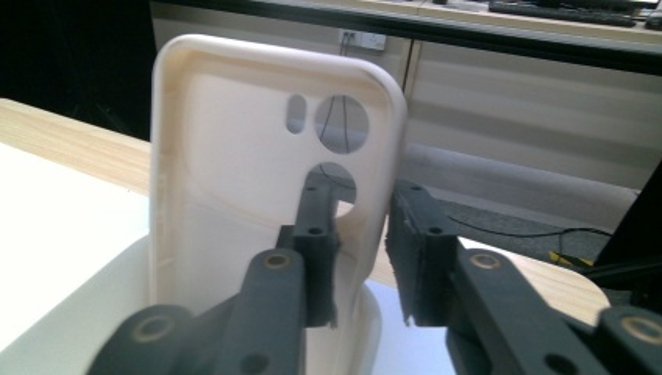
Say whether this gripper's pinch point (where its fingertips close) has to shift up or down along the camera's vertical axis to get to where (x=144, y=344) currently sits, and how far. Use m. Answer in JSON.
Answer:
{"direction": "down", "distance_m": 0.017}

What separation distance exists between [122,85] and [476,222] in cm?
152.1

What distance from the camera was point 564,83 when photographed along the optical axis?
1.082 m

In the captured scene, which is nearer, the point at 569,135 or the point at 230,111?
the point at 230,111

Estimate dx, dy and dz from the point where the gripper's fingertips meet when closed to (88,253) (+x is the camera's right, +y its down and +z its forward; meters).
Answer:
(-0.182, 0.042, 0.129)

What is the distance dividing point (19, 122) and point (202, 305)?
497mm

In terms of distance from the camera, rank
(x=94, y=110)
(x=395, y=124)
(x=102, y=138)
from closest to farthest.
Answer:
(x=395, y=124) < (x=102, y=138) < (x=94, y=110)

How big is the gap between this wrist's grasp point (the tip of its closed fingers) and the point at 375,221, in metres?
0.023

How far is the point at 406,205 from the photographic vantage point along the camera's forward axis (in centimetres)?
8.7

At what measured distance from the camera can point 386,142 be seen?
0.276ft

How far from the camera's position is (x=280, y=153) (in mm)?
95

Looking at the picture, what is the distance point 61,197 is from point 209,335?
318mm

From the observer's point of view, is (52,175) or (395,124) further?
(52,175)

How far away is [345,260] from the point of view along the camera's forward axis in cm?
9.4

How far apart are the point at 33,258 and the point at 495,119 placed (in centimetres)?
129.8

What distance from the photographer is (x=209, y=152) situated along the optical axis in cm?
10.1

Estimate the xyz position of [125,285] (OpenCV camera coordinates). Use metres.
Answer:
(-0.065, 0.031, 0.107)

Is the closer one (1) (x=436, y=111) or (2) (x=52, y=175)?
(2) (x=52, y=175)

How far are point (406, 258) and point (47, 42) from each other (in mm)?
1650

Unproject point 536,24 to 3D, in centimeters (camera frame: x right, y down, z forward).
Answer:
(60.5, -47.7, 98.8)

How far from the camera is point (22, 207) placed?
27.7 cm

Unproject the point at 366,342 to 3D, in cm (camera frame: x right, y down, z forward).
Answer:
(1.0, 4.2, 9.1)

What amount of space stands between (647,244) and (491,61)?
2.223ft

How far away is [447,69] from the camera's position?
1.184 meters

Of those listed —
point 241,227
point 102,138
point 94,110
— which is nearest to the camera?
point 241,227

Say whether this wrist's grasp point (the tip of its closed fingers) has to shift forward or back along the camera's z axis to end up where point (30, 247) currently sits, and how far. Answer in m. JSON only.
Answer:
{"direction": "forward", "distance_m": 0.131}

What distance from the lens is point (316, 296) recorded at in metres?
0.078
